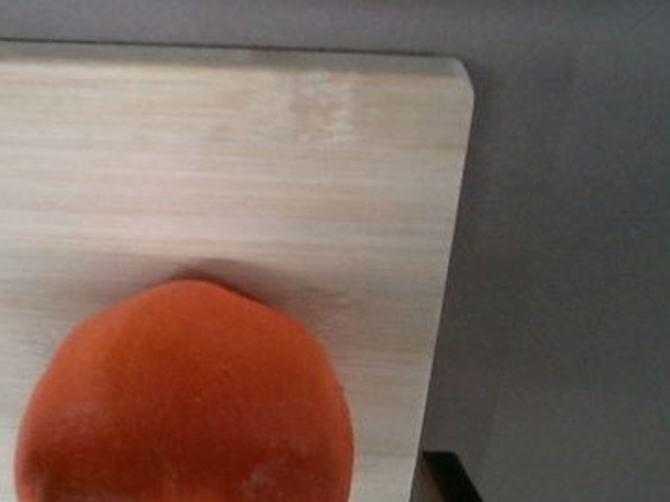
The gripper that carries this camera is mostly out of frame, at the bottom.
Lining up the fingers on the orange seen at (183,417) means moving them 2 mm to the left and 27 mm up.
Looking through the camera, the orange seen at (183,417) is about 136 mm away.
